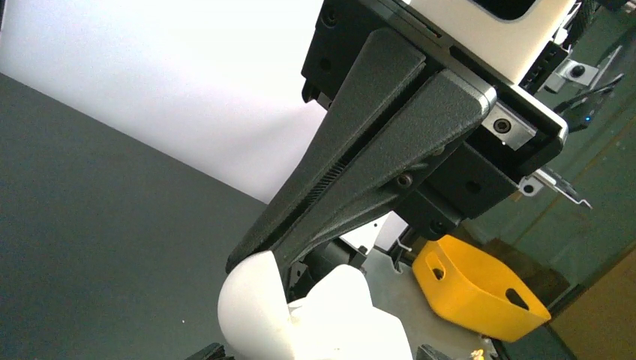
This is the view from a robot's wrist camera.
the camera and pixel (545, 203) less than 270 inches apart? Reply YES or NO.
YES.
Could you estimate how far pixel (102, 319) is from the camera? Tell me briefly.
From the viewpoint of this photo, pixel (102, 319) is 14.0 inches away.
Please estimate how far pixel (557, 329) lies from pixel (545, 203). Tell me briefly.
The distance separating pixel (557, 329) and pixel (545, 203) is roughly 53.6 inches.
